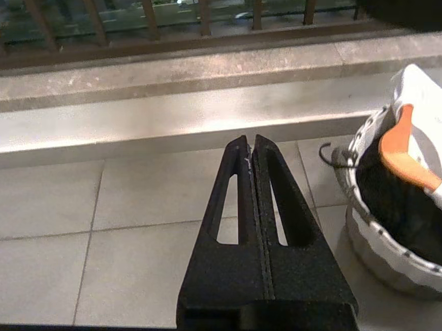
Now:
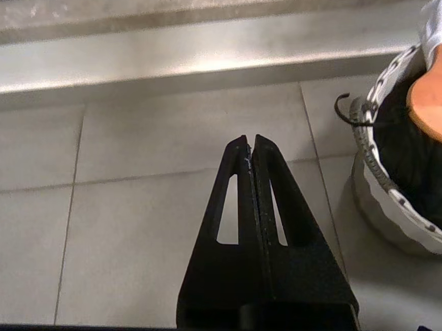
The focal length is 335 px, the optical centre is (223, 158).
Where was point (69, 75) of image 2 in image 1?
[93, 134]
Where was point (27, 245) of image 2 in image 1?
[45, 288]
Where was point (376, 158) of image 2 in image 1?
[357, 196]
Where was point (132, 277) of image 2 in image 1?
[142, 319]
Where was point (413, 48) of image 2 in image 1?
[384, 108]
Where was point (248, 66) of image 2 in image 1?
[250, 127]
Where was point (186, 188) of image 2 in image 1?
[194, 234]
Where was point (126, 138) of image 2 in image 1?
[140, 190]
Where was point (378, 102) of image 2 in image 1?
[358, 151]
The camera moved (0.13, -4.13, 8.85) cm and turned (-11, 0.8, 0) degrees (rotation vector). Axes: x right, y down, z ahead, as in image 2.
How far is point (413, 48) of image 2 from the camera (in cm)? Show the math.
Match in image 1: (384, 108)
Lens distortion: small
Without the rotation = (384, 108) rotated by (11, -0.8, 0) degrees = (386, 40)
Shift in x = 386 - 413 = -27 px
Pixels from centre = 386 - 223 = 163 px
Depth = (focal length * move right - pixels from centre * move ahead) / shift = (335 * 0.13 - 163 * 8.85) / (-27) = (43.55 - 1442.55) / (-27) = -1399 / (-27) = 51.8 cm
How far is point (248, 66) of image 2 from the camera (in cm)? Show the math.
Match in image 1: (250, 127)
Lens distortion: small
Without the rotation = (250, 127) rotated by (11, -0.8, 0) degrees = (246, 60)
Shift in y = 60 - 66 = -6 px, too small to triangulate
Estimated depth ~ 85.7 cm
